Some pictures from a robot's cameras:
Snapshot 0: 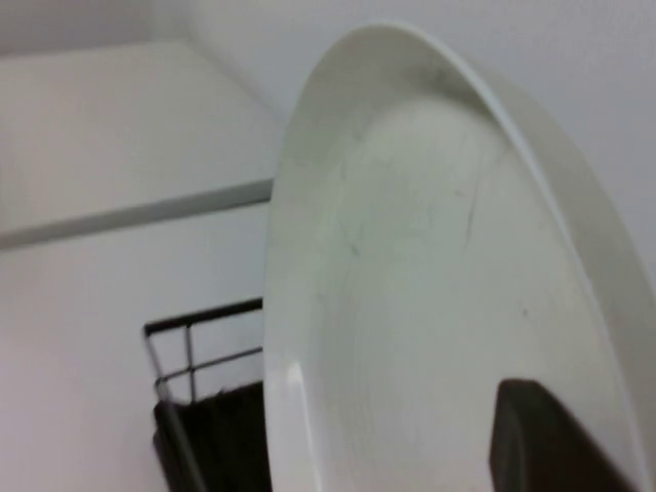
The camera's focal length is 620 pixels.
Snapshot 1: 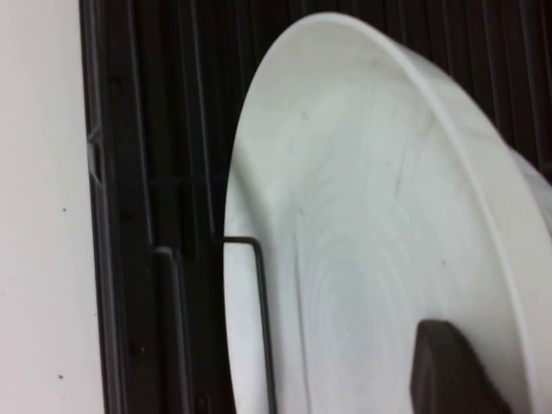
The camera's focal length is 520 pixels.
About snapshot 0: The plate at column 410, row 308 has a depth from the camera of 193 mm.
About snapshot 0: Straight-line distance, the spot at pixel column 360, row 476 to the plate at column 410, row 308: 71 mm.
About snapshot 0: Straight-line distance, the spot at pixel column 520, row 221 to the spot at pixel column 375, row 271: 75 mm.
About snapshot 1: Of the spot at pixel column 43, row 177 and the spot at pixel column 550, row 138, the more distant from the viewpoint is the spot at pixel column 550, row 138.
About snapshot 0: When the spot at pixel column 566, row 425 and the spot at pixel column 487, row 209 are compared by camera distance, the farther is the spot at pixel column 487, row 209.
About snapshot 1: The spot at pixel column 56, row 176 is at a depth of 260 mm.
